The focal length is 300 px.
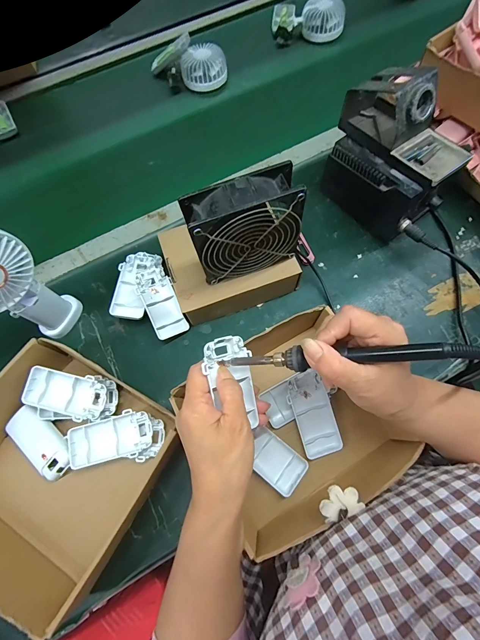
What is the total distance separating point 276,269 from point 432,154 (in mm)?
243

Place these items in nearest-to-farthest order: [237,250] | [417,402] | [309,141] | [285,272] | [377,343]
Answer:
[377,343] < [417,402] < [237,250] < [285,272] < [309,141]

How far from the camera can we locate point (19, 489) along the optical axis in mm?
355

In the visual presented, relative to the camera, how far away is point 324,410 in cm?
35.7

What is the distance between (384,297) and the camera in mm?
425

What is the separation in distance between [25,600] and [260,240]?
41.8 centimetres

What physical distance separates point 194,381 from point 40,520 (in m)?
0.265

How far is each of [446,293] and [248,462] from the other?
14.44 inches

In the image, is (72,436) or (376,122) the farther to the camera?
(376,122)

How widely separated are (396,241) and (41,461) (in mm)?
557

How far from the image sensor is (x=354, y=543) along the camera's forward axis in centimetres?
24.3

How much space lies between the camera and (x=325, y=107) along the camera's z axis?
62.1cm

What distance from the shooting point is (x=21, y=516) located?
1.138 feet

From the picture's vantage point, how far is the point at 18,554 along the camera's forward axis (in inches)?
12.57

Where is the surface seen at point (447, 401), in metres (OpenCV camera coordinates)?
(0.190, 0.075, 0.275)

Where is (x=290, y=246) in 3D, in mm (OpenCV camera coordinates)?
(60, -88, 360)

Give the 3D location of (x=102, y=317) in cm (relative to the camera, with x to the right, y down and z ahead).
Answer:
(-19.7, -0.4, 43.1)

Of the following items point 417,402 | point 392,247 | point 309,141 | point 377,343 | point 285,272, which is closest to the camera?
point 377,343

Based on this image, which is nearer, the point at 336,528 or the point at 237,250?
the point at 336,528

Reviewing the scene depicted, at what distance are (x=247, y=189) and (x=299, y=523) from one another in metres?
0.352

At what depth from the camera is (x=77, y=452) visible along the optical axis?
34.7 centimetres

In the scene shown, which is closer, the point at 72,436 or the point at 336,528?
the point at 336,528

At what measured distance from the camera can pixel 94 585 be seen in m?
0.323
